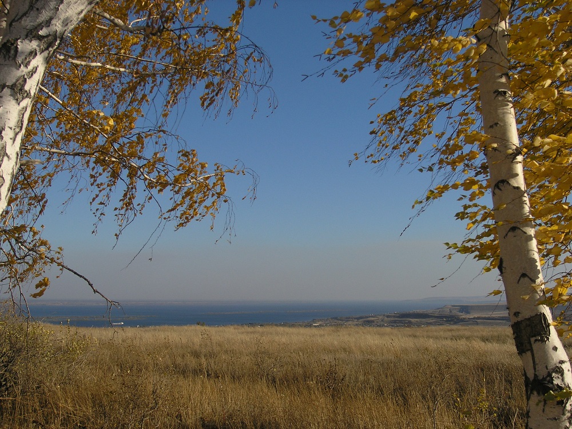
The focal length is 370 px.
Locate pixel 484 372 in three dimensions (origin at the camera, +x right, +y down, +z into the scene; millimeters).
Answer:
(3708, 2948, 6879)

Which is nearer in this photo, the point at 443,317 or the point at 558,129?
the point at 558,129

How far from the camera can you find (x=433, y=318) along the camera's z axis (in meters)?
49.2

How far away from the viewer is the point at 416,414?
421 cm

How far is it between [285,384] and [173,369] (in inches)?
103

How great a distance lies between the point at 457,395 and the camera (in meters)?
5.57

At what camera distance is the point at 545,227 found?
8.36ft

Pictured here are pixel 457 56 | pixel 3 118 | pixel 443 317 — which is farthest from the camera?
pixel 443 317

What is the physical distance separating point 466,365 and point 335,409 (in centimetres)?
404

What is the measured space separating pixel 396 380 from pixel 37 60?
6.89 meters

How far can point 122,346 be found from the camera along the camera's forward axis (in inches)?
409

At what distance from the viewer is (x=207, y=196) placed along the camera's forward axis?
4.47 meters

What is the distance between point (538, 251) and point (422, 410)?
2.75 metres

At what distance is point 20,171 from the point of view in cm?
404

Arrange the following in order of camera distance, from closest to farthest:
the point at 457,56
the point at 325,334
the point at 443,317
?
the point at 457,56 → the point at 325,334 → the point at 443,317

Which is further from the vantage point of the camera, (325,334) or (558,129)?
(325,334)

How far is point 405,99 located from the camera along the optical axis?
3.80m

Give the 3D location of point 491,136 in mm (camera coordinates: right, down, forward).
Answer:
(1367, -519, 2443)

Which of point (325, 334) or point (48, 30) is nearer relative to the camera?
point (48, 30)

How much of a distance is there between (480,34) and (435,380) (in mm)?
5432

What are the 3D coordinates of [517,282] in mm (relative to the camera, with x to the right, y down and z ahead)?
(1487, 435, 2357)

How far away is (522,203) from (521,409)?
13.3ft

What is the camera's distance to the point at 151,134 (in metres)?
3.64
